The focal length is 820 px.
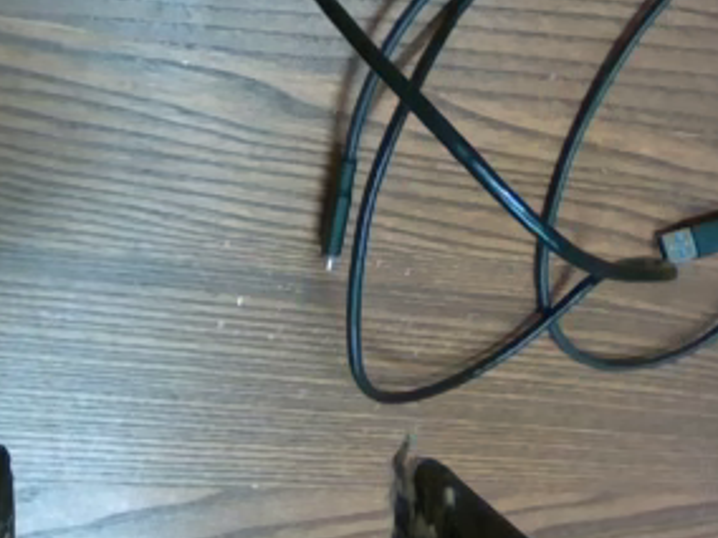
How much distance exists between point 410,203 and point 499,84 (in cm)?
5.3

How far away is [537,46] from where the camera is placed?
30.2 centimetres

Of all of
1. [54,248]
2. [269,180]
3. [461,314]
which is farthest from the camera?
[461,314]

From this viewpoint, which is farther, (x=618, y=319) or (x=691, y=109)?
(x=618, y=319)

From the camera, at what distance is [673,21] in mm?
320

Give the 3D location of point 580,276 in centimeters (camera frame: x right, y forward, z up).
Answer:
(8.6, 34.9, -0.2)

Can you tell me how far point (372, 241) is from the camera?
306 millimetres

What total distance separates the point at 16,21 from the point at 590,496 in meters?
0.32

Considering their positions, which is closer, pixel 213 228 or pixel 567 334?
pixel 213 228

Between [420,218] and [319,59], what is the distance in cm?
7.3

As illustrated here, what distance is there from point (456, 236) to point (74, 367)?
0.486 feet

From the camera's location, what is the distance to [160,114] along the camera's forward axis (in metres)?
0.26

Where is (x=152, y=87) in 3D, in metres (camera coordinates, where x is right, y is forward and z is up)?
(-0.066, 0.253, 0.058)

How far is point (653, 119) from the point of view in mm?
333

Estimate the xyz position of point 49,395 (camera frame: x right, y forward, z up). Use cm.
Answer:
(-10.8, 27.8, -4.5)

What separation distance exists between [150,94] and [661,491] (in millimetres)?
303

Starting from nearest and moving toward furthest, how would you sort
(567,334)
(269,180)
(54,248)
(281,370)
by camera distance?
(54,248)
(269,180)
(281,370)
(567,334)

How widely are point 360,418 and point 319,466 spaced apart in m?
0.03

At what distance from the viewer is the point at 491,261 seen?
0.33 m

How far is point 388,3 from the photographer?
0.897 feet

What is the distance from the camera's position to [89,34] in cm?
23.9

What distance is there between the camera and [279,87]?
0.27 metres

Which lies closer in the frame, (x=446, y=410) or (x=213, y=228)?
(x=213, y=228)
